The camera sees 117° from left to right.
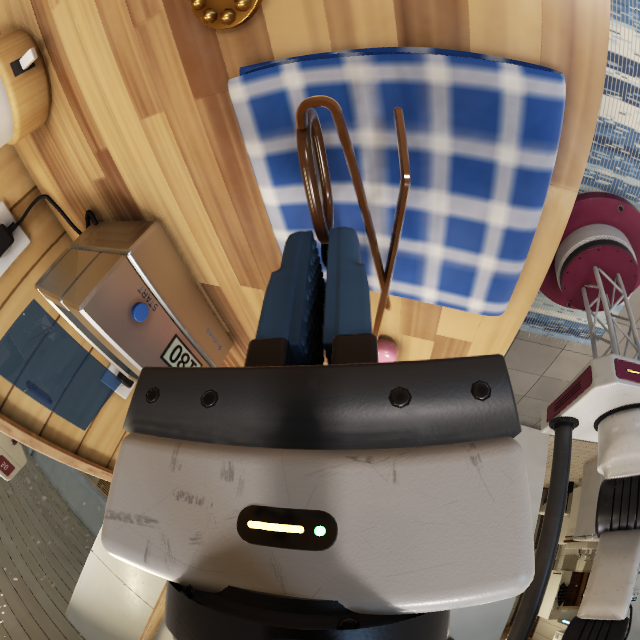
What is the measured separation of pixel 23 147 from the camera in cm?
23.5

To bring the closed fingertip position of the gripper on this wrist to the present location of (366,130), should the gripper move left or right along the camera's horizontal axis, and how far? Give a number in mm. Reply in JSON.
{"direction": "right", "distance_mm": 19}

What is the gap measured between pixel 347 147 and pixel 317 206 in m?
0.02

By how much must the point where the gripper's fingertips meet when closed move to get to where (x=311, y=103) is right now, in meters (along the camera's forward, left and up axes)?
(-0.051, 0.006, 0.042)

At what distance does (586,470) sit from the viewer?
213.3 centimetres

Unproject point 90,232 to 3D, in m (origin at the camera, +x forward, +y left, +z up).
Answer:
(0.286, 0.268, 0.102)

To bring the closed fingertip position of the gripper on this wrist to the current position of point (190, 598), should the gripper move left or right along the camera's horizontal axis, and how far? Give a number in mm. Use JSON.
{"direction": "left", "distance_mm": 29}

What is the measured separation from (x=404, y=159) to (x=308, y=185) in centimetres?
3.5

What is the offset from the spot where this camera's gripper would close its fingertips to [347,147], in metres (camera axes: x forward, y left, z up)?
(-0.039, -0.005, 0.033)

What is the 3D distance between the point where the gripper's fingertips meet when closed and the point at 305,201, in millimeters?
67

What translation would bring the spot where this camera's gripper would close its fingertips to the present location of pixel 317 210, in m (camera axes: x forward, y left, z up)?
(-0.025, 0.004, 0.015)

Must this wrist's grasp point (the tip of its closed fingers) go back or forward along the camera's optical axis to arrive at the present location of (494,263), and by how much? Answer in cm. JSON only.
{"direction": "forward", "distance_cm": 2.5}

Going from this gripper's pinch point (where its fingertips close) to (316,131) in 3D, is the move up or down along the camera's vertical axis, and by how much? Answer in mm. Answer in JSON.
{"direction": "up", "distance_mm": 54}

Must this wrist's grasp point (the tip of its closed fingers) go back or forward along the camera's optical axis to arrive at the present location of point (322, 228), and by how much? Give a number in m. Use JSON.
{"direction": "back", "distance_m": 0.018}

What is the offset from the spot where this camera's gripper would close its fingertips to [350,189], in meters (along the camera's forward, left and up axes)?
(0.031, -0.013, 0.048)

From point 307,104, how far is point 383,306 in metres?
0.10

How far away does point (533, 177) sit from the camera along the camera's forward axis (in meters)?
0.11

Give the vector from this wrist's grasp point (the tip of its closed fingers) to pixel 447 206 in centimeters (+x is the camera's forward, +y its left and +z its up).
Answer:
(1.5, -6.2, 3.5)

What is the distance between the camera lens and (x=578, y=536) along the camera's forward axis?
174.8 cm

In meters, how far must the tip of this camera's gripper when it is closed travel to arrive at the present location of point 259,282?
0.16
